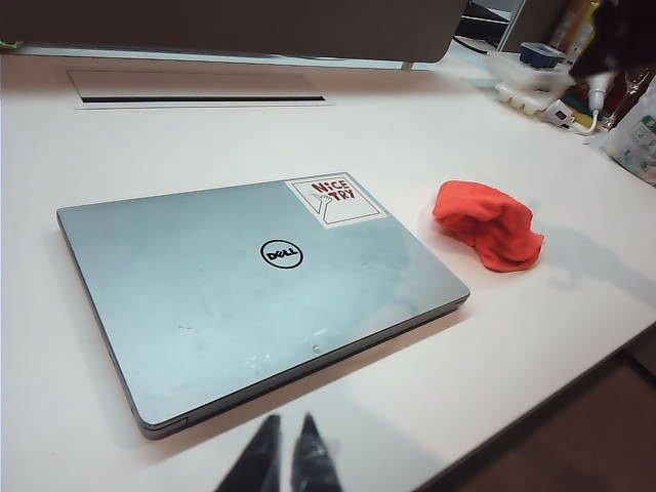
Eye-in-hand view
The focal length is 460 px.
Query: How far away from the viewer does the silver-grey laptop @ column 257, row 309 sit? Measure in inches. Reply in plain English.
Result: Measured from the camera, the silver-grey laptop @ column 257, row 309 is 15.1 inches away.
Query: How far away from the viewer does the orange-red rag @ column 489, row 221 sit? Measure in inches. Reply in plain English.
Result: Measured from the camera, the orange-red rag @ column 489, row 221 is 21.8 inches away.
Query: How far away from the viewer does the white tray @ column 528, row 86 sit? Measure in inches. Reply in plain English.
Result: Measured from the camera, the white tray @ column 528, row 86 is 40.2 inches away.
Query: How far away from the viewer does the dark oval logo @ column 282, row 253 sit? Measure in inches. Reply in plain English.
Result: Measured from the camera, the dark oval logo @ column 282, row 253 is 17.4 inches away.
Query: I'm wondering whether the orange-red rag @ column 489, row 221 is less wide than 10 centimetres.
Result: Yes
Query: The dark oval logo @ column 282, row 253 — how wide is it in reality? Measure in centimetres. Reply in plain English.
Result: For the dark oval logo @ column 282, row 253, the width is 4.0 centimetres.
